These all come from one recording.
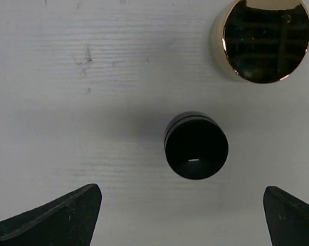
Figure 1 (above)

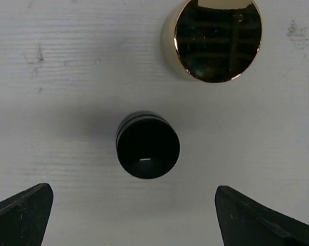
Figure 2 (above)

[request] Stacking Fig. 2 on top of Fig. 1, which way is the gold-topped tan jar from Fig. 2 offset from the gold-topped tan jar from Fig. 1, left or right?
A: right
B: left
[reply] B: left
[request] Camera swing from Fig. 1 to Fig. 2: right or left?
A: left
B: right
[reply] B: right
